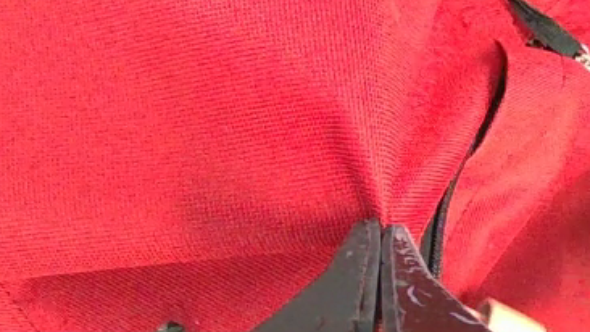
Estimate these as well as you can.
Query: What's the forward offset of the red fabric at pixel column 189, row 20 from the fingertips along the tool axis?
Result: About 5.1 cm
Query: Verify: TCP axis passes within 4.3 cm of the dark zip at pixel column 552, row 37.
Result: No
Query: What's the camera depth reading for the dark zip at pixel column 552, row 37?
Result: About 26.6 cm
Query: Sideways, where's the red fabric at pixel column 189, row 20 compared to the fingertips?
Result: 5.0 cm to the left
